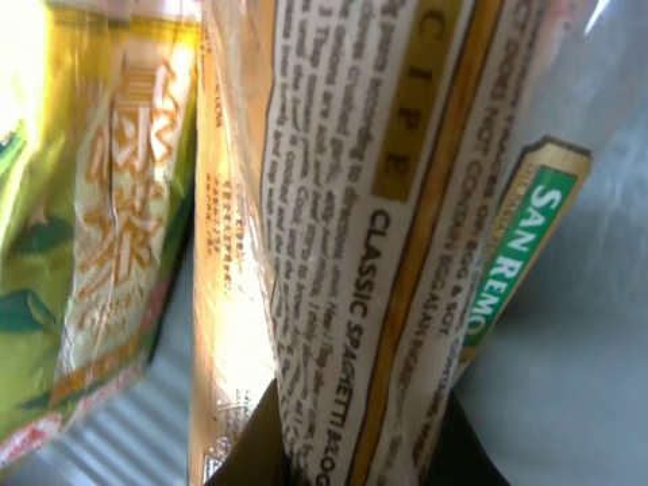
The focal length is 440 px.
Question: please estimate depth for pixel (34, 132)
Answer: Approx. 8.9 centimeters.

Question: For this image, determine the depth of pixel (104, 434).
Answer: Approx. 16.9 centimeters.

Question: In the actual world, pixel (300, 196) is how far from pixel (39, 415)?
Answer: Approx. 10.2 centimeters.

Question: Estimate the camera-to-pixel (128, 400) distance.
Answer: Approx. 15.9 centimeters.

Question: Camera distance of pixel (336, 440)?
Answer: Approx. 6.6 centimeters.

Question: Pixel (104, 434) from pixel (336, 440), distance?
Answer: Approx. 14.0 centimeters.

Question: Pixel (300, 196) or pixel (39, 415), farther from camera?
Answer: Pixel (39, 415).

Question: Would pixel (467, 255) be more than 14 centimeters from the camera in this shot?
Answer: No.

